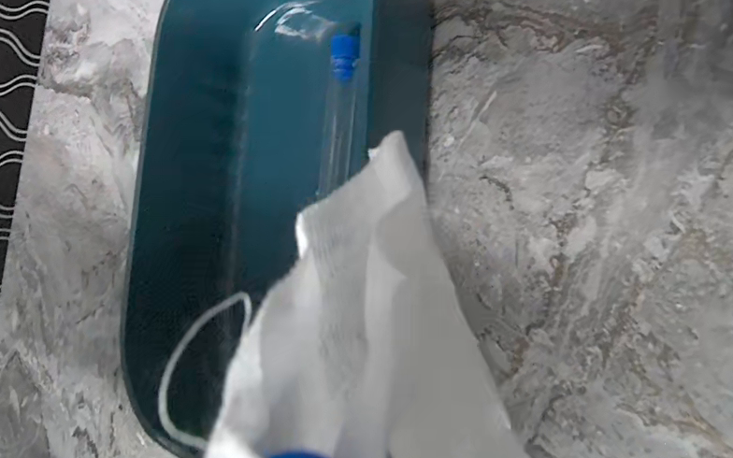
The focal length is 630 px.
The additional distance from the camera to point column 47, row 251, beyond point column 445, row 92, is 10.0 in.
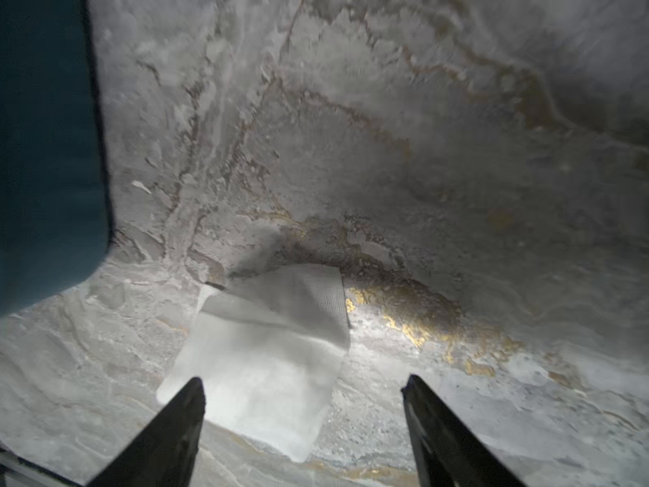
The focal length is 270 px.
The additional distance from the camera to point column 618, row 154, beyond point column 157, row 456, is 1.7 in.
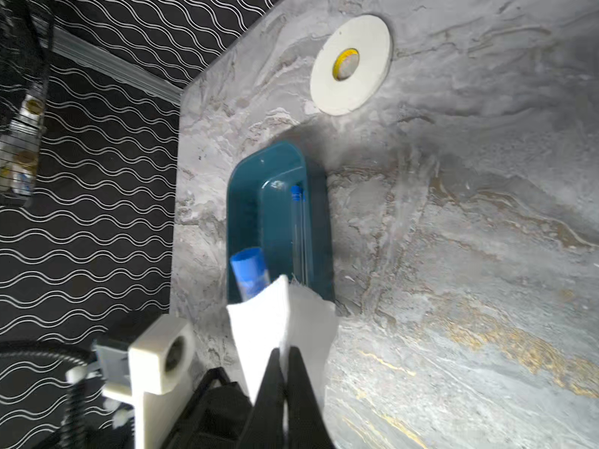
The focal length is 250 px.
The additional distance from the camera to the glossy teal tray at column 242, row 186, beyond point column 419, row 273, is 5.3 in.
